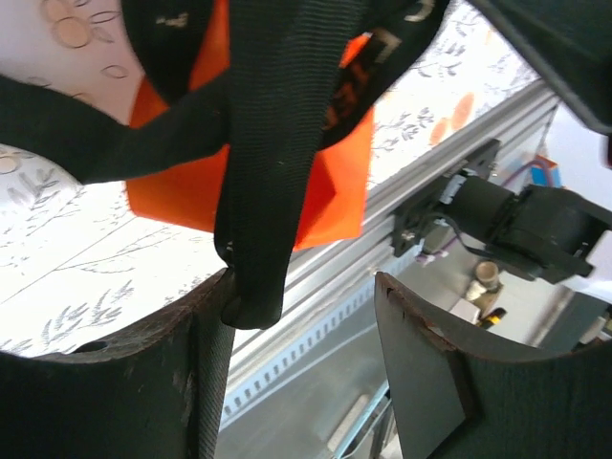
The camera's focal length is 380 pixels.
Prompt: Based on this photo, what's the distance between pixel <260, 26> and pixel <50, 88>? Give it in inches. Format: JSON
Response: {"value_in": 4.2}

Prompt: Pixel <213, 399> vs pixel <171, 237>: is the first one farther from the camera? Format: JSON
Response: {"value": false}

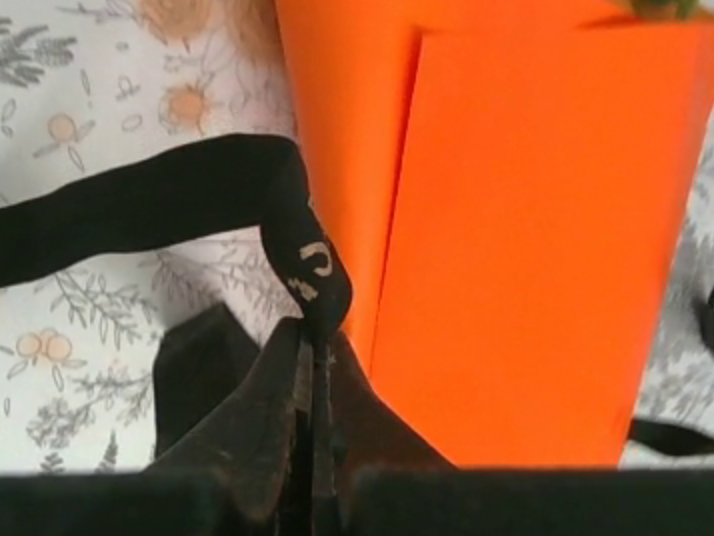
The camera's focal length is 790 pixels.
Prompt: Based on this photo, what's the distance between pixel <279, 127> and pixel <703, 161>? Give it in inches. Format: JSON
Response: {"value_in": 12.8}

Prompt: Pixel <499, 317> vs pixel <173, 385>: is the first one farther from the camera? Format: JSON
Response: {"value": true}

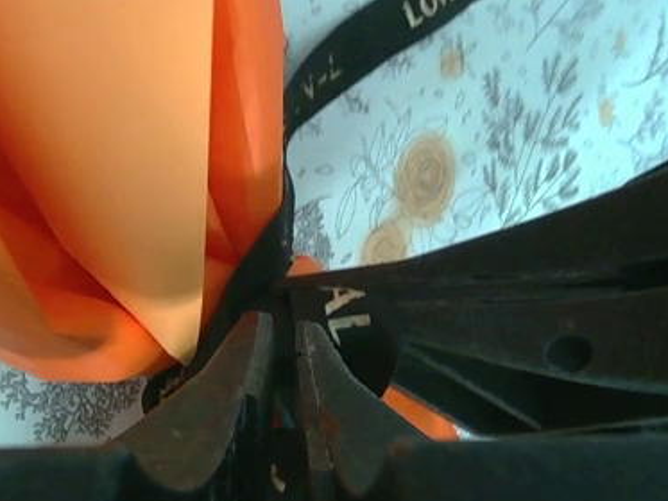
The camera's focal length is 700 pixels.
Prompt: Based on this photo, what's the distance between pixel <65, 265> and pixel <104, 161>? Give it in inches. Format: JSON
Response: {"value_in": 1.5}

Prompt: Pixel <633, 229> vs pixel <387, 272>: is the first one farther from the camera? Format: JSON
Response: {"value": false}

